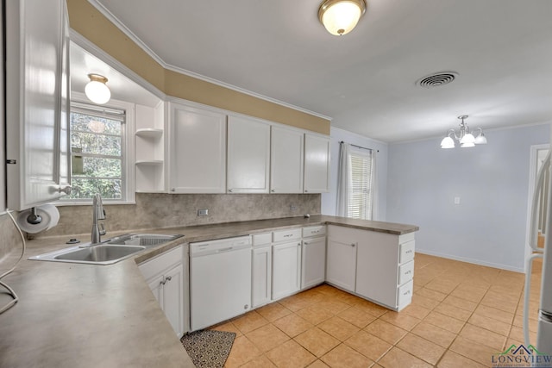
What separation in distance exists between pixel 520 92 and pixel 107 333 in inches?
159

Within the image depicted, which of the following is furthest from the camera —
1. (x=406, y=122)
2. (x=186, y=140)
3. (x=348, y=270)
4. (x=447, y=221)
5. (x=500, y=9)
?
(x=447, y=221)

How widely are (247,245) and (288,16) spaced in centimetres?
198

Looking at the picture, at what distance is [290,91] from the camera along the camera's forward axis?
2.75 meters

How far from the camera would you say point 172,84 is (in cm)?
220

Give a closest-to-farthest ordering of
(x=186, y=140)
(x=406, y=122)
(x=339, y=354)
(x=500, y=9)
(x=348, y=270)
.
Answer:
(x=500, y=9) → (x=339, y=354) → (x=186, y=140) → (x=348, y=270) → (x=406, y=122)

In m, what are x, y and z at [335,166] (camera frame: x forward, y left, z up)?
(4.27, -1.14, 0.33)

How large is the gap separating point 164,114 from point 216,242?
132 cm

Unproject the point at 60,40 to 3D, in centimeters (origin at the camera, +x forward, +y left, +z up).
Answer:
(86, 82, 55)

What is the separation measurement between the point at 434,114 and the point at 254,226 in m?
3.10

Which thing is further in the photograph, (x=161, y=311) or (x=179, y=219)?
(x=179, y=219)

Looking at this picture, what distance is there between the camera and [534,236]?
44.6 inches

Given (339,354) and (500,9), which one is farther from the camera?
(339,354)

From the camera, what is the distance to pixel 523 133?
12.4ft

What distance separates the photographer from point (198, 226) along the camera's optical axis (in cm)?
252

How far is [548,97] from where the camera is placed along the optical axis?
268cm

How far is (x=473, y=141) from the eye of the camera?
3.04m

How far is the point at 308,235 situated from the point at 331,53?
2041 millimetres

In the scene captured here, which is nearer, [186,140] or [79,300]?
[79,300]

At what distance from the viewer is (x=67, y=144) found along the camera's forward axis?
1.06 meters

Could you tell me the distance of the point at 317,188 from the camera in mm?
3492

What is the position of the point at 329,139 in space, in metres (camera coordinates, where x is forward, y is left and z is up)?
(3.64, -0.86, 0.72)

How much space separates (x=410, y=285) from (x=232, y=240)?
215cm
